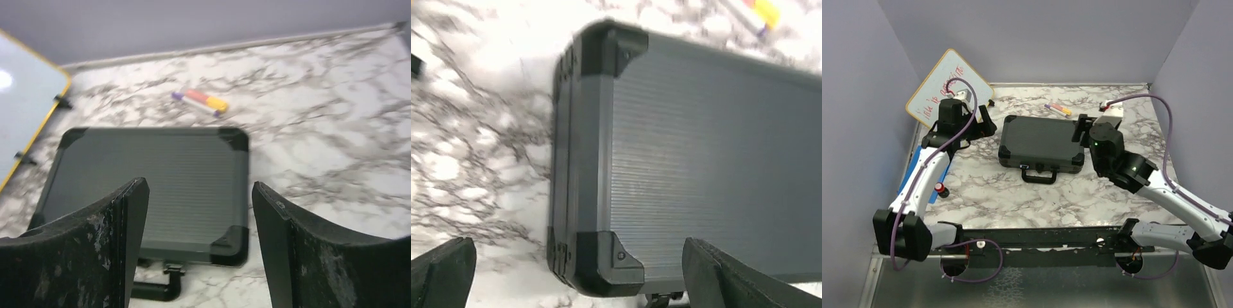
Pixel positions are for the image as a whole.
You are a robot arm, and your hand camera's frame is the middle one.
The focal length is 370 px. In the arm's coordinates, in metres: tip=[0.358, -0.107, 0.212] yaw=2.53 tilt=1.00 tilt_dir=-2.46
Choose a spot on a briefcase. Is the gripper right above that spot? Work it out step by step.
Briefcase: pixel (714, 149)
Where the gripper would land: (499, 235)
Error right in the picture: about 0.159 m
Error up in the picture: about 0.073 m
Picture right, in the arm's axes = (cos(yaw), sin(yaw)) = (cos(2.53), sin(2.53)) = (-0.819, 0.574)
Picture up, in the arm's axes = (-sin(yaw), cos(yaw)) = (-0.574, -0.819)
Move = error right * picture right + error up * picture up = 0.159 * (-0.819, 0.574) + 0.073 * (-0.574, -0.819) = (-0.172, 0.031) m
Goal = tip + move = (0.358, -0.107) + (-0.172, 0.031) = (0.186, -0.076) m
Length of the move = sqrt((-0.172)^2 + 0.031^2) = 0.175 m
Lined up (within 0.02 m)? 0.175 >= 0.02, so no
